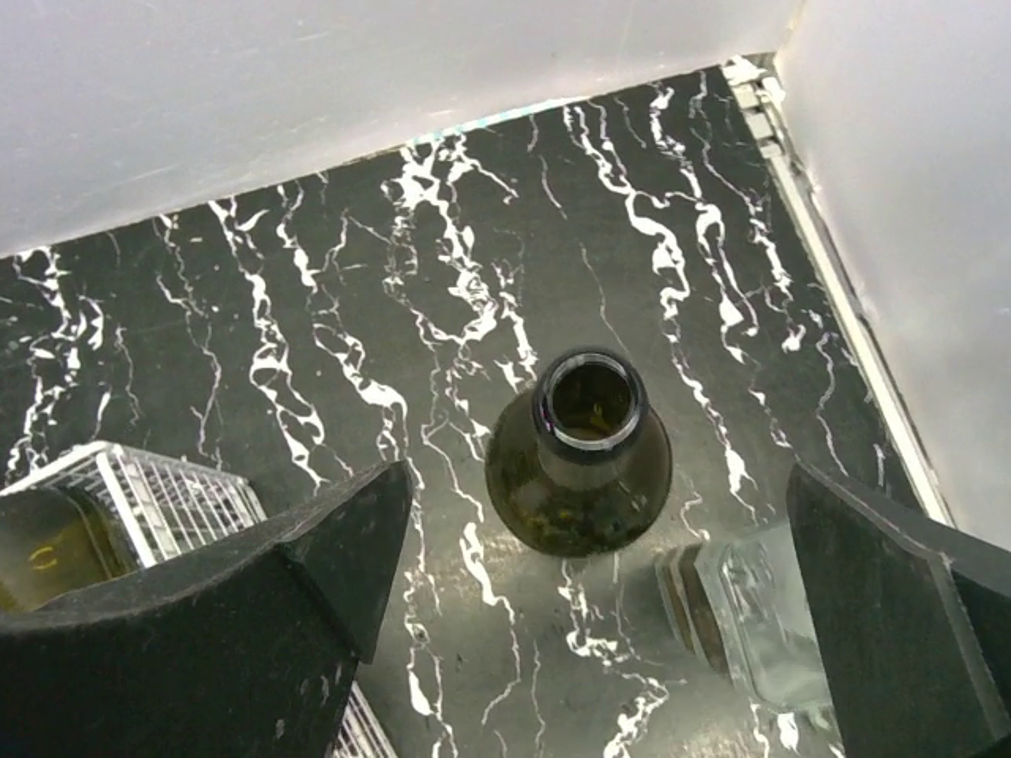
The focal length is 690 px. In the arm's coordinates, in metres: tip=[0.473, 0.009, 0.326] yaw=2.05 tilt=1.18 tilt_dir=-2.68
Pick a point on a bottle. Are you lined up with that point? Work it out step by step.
Bottle: at (578, 446)
Going straight down, the gripper lands at: (585, 523)
Error right in the picture ≈ -0.004 m
Error up in the picture ≈ 0.009 m
Picture right, in the arm's axes = (cos(yaw), sin(yaw)) = (cos(2.05), sin(2.05)) = (-0.461, 0.887)
Picture up, in the arm's axes = (-sin(yaw), cos(yaw)) = (-0.887, -0.461)
Move = error right × picture right + error up × picture up = -0.004 × (-0.461, 0.887) + 0.009 × (-0.887, -0.461) = (-0.006, -0.008) m
Goal = tip + move = (0.473, 0.009) + (-0.006, -0.008) = (0.467, 0.001) m
Distance to move = √((-0.006)² + (-0.008)²) = 0.010 m
Lined up (within 0.02 m)? 0.010 < 0.02, so yes
